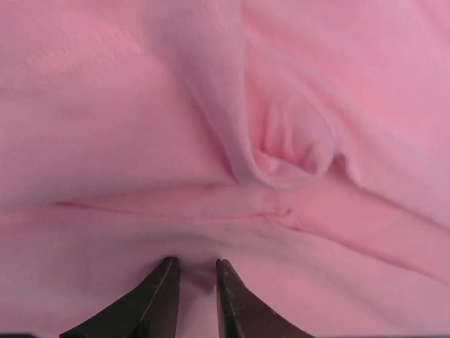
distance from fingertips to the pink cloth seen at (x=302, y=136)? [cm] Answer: 6.8 centimeters, roughly.
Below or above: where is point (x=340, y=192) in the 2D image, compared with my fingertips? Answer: Point (x=340, y=192) appears above the fingertips in the 2D image.
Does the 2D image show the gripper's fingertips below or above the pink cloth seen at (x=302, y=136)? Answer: The gripper's fingertips appear below the pink cloth seen at (x=302, y=136) in the 2D image.
